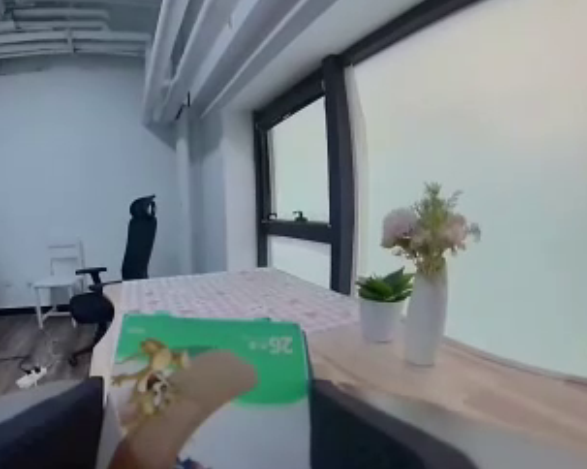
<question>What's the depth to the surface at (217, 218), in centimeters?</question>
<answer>approx. 238cm</answer>
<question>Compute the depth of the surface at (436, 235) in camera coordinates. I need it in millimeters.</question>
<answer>approx. 512mm</answer>
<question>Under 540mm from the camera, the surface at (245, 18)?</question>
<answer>no</answer>
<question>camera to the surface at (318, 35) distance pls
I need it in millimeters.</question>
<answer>approx. 1198mm</answer>
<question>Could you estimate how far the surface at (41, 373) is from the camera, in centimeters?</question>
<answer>approx. 132cm</answer>
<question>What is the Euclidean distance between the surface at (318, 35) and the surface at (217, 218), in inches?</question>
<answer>approx. 63in</answer>
